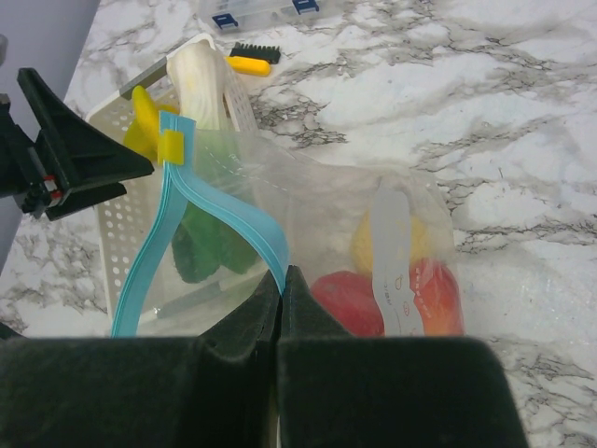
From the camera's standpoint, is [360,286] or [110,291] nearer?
[360,286]

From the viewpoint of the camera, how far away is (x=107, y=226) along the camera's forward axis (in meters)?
0.437

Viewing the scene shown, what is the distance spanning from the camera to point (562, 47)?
1.134 feet

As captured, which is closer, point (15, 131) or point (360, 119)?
point (15, 131)

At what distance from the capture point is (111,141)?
1.086ft

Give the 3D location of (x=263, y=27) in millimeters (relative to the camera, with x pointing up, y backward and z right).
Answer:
(270, -495, -51)

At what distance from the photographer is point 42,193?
293mm

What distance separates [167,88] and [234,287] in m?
0.289

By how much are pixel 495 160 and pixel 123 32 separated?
24.47 inches

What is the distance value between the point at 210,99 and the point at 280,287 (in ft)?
0.915

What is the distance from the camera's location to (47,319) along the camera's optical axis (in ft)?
1.806

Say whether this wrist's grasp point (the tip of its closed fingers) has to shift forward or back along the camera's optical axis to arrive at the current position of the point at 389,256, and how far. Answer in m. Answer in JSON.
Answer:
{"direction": "forward", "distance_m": 0.148}

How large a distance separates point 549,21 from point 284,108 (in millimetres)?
288

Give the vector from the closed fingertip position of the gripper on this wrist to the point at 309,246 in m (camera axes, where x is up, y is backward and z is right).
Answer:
(-0.002, -0.240, 0.015)

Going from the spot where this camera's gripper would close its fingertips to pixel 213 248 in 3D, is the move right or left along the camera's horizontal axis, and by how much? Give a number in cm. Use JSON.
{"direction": "left", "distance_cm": 6.8}

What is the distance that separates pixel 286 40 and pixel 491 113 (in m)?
0.272

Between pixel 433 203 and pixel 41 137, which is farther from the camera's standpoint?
pixel 433 203

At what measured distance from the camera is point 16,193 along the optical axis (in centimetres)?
30.6

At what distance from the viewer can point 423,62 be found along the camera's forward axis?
0.397 m

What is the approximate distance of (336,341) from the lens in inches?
1.33

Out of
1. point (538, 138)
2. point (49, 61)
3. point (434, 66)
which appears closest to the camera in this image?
point (538, 138)

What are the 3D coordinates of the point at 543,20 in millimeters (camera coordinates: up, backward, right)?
(203, -358, 240)

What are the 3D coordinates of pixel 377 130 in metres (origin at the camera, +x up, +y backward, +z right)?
(0.105, -0.402, 0.084)

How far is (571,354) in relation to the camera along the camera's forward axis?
296mm

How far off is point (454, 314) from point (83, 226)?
21.21 inches

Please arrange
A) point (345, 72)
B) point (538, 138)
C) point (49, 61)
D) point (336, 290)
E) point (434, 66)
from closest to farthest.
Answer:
point (336, 290), point (538, 138), point (434, 66), point (345, 72), point (49, 61)

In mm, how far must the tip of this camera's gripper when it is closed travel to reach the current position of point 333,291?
139
